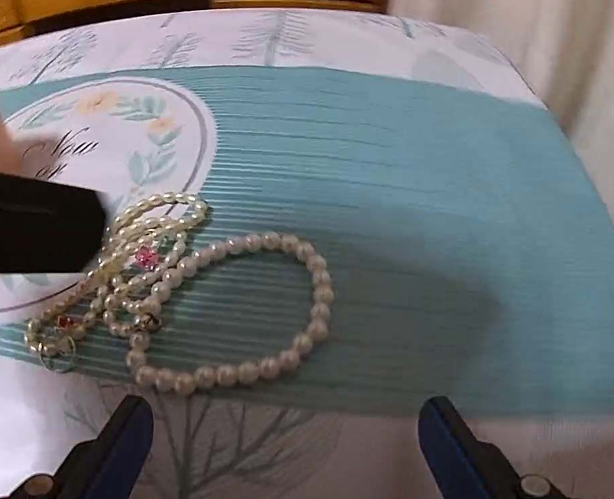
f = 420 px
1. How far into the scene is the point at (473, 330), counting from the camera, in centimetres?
15.2 centimetres
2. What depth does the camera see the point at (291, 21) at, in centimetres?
33.6 centimetres
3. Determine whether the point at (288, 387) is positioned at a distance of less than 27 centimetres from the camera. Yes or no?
Yes
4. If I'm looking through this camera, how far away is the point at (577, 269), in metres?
0.174 metres
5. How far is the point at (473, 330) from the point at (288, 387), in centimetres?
7.6 centimetres
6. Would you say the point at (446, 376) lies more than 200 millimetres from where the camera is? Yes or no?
No
